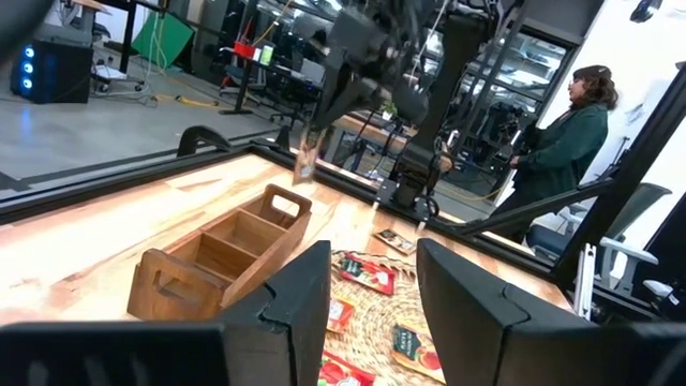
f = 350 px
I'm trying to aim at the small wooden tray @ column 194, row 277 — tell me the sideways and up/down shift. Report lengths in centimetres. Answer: 12 left and 9 down
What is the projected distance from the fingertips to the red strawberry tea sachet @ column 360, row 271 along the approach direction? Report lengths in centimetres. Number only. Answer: 31
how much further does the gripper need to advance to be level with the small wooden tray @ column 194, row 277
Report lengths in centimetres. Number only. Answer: 13
